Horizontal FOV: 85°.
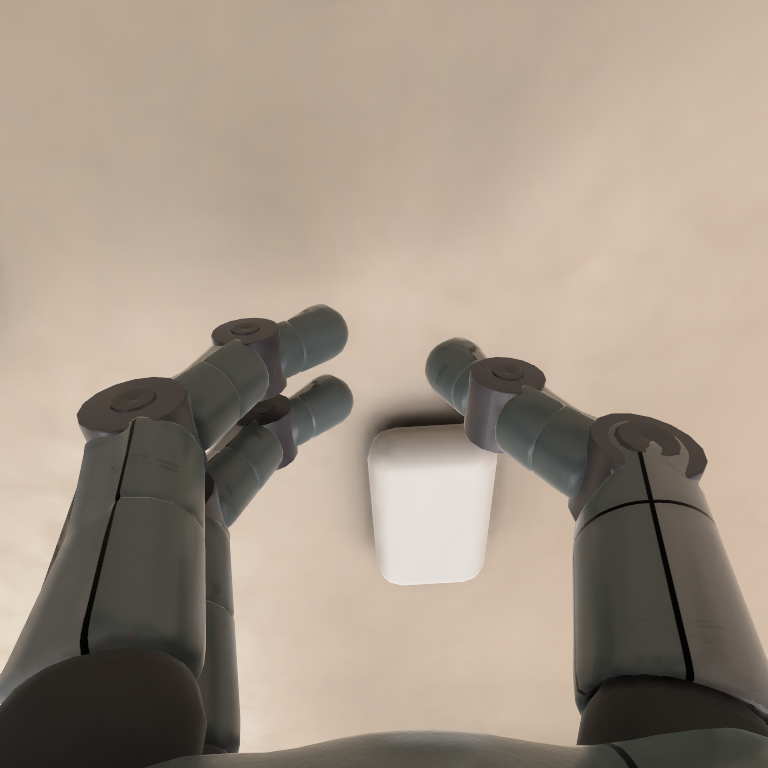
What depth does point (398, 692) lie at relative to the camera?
0.380 metres

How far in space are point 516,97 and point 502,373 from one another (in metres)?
0.107

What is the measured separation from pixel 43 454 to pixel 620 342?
0.975 feet

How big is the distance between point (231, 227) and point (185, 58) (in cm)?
5.3

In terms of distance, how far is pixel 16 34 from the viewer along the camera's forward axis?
0.435ft

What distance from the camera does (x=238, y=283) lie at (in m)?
0.177

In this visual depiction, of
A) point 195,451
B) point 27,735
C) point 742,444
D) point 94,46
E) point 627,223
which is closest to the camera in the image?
point 27,735

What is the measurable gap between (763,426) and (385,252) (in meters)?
0.226

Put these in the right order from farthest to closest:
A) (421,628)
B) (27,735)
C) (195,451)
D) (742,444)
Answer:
1. (421,628)
2. (742,444)
3. (195,451)
4. (27,735)

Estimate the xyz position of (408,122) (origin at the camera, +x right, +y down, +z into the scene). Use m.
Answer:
(0.009, -0.092, 0.149)

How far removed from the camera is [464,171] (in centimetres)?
15.7

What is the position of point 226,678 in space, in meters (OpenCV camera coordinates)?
(-0.023, 0.043, 0.062)

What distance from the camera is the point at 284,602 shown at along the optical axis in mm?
300

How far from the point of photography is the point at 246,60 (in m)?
0.138

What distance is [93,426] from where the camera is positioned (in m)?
0.068

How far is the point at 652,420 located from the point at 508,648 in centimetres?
33.6

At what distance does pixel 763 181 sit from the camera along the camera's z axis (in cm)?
16.3

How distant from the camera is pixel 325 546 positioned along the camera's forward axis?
0.883 feet

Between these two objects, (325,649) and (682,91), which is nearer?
(682,91)

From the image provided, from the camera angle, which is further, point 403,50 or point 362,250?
point 362,250

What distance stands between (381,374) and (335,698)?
13.54 inches

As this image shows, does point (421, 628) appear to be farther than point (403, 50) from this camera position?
Yes

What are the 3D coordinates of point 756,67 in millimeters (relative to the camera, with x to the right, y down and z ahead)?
(127, -108, 144)
